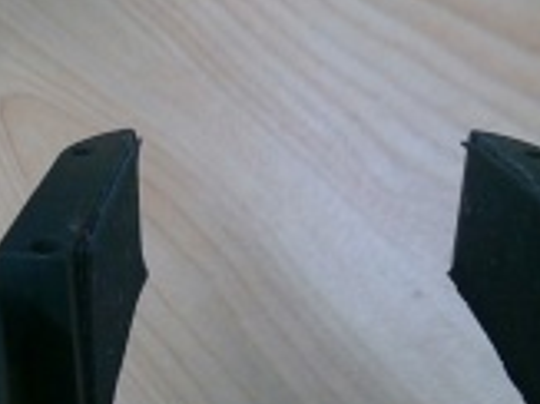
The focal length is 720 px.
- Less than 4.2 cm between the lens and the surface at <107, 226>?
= No
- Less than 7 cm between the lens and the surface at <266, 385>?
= No
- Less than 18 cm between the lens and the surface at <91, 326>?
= Yes
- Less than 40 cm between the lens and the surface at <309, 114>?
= Yes
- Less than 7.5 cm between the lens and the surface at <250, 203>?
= No
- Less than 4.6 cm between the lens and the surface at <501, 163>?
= No
